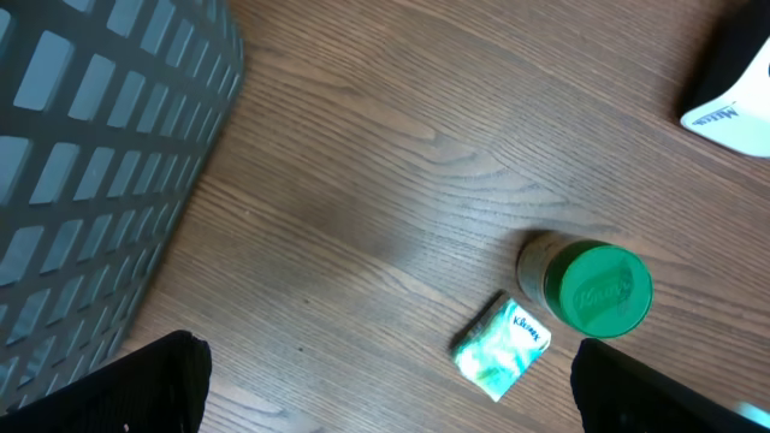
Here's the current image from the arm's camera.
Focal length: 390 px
> What gripper opening do I need for the jar?
Close to 6.1 cm.
> From the camera, how far is the jar?
Around 26.3 cm.
